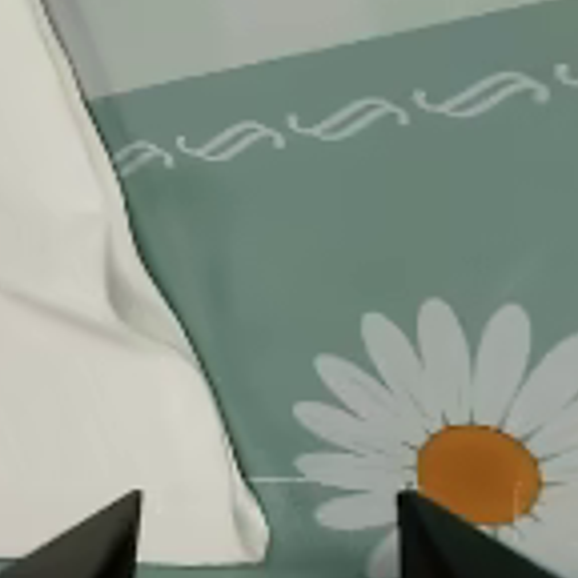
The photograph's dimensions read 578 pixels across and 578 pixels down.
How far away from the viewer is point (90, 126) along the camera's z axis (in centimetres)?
28.3

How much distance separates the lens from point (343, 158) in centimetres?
26.6

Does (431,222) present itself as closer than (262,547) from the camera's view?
Yes

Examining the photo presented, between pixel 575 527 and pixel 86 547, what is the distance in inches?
7.70

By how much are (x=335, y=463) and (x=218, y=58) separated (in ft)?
0.467

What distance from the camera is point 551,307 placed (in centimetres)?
26.9

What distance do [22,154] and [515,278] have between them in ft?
0.522

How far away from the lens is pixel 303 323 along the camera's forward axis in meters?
0.296

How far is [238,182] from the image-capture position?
0.915 feet

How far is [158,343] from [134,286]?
0.073 feet

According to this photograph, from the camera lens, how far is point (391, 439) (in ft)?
1.006

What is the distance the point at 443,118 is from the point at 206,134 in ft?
0.228

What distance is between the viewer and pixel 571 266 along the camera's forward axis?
26.2 cm

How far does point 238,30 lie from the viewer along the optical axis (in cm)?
25.7

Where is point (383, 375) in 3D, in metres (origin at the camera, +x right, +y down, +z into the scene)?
(0.030, 0.028, 0.296)

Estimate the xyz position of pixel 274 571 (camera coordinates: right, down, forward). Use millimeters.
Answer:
(-5, 110, 352)

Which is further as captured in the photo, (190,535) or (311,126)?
(190,535)

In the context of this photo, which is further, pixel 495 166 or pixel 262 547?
pixel 262 547

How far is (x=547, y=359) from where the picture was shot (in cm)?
27.7

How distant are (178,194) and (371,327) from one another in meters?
0.073

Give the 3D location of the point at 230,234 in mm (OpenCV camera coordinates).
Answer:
(-18, -17, 288)
